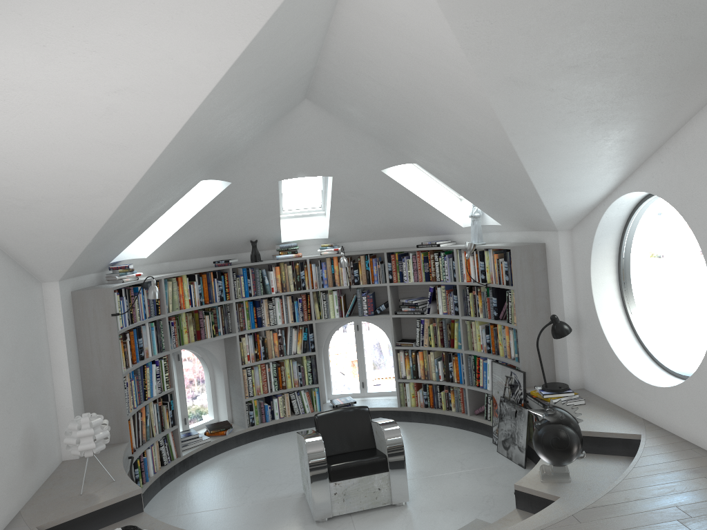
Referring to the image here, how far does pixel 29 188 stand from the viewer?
11.7ft

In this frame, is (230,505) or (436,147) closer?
(436,147)

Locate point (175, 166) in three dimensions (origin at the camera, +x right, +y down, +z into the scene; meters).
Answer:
(-1.18, -0.53, 4.06)

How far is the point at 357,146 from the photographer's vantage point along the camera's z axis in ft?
19.4

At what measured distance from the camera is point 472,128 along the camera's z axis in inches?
157

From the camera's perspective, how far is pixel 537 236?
19.7ft

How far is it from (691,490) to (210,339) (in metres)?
4.77

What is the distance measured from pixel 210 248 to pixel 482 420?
141 inches

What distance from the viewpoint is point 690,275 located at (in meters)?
20.5

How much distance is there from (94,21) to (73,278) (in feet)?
11.3

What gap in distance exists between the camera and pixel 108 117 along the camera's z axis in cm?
304

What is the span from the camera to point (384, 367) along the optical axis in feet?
106

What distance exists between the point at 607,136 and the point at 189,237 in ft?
14.1

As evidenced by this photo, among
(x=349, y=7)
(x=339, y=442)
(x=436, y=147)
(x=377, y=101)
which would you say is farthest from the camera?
(x=339, y=442)

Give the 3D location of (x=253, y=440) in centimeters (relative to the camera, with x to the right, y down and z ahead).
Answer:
(-115, 224, 707)

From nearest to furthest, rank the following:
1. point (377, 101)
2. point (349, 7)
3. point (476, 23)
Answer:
point (476, 23), point (349, 7), point (377, 101)

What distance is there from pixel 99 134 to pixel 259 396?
15.1 feet

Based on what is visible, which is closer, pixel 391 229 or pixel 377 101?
pixel 377 101

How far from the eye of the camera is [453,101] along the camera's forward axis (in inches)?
144

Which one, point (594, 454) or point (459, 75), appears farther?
point (594, 454)

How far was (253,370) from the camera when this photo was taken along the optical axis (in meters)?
7.12

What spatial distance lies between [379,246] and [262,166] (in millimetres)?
2106

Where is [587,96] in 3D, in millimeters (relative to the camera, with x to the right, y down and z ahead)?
(1340, -860, 3499)
